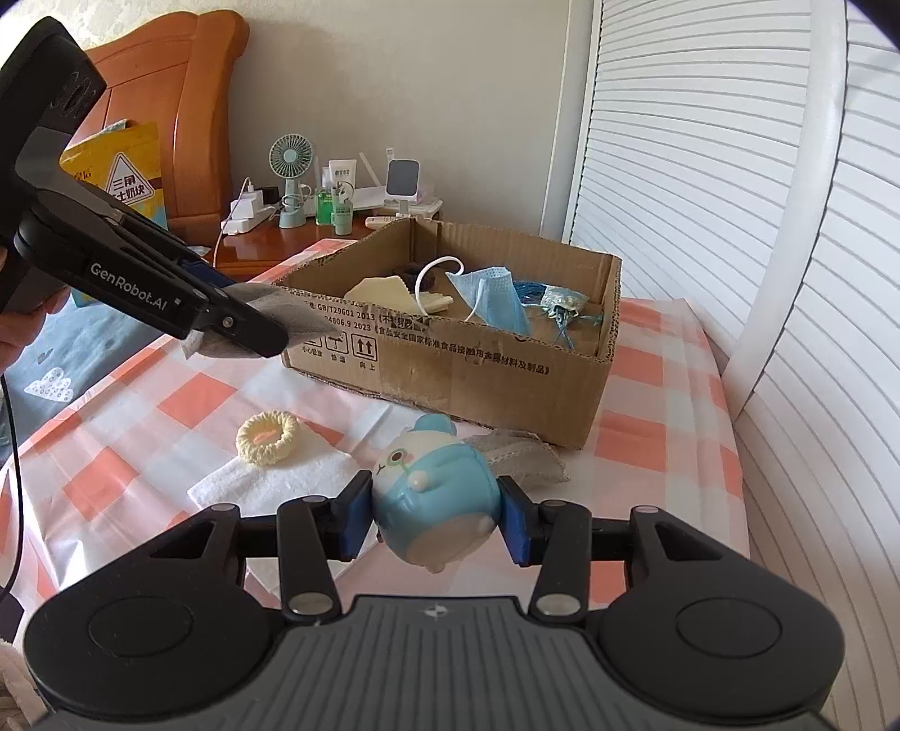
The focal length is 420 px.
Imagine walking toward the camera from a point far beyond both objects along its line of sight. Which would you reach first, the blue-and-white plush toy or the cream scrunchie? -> The cream scrunchie
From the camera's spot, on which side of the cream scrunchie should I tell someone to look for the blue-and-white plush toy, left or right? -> Right
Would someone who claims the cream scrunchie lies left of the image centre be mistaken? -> No
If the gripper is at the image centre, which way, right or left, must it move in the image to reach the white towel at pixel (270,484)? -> Left
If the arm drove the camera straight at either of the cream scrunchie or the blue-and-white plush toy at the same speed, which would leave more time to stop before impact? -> The cream scrunchie
